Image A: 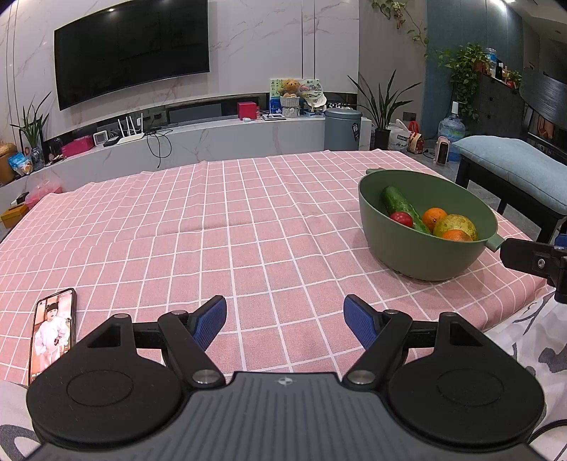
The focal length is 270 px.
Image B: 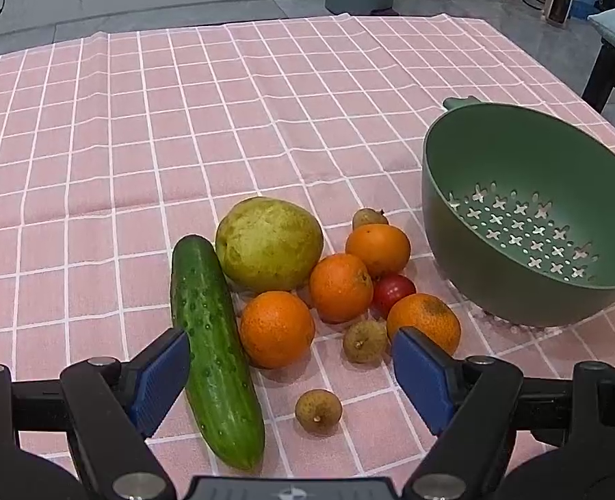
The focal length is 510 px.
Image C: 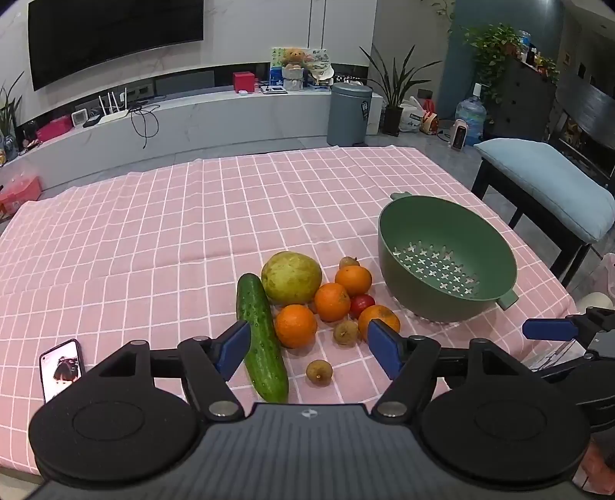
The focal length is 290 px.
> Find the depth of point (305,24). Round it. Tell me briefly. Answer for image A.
Point (305,24) sits about 1.6 metres away.
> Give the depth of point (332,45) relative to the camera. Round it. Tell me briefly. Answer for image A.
It's about 1.7 metres away.
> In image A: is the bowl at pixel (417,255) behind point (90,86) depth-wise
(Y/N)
N.
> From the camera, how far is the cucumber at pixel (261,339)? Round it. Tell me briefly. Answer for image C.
0.3 metres, roughly.
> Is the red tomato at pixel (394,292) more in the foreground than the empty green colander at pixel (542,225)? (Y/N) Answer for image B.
Y.
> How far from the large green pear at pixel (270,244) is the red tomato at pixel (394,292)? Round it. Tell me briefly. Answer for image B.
Close to 0.1 metres.
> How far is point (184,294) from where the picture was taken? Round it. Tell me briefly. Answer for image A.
0.3 metres from the camera.
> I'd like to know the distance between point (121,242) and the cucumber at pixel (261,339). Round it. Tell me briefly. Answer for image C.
About 0.3 metres, straight-line.
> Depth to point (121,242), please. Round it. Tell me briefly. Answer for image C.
Estimated at 0.4 metres.
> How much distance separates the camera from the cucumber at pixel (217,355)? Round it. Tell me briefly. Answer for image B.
Roughly 0.3 metres.
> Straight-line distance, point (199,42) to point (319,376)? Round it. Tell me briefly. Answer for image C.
My estimate is 2.0 metres.
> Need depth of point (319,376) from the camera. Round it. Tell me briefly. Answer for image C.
That's 0.3 metres.
